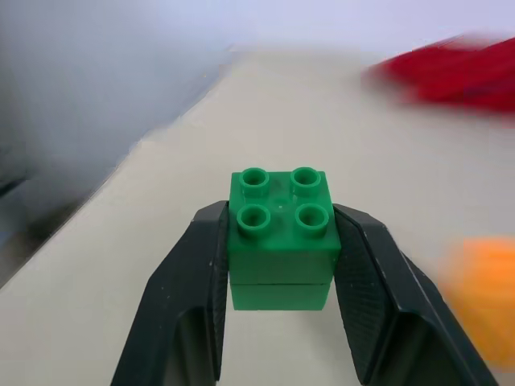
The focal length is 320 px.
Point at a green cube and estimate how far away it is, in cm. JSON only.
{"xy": [280, 240], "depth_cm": 8.8}
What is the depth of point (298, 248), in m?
0.09
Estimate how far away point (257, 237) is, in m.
0.09
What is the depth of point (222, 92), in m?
0.39
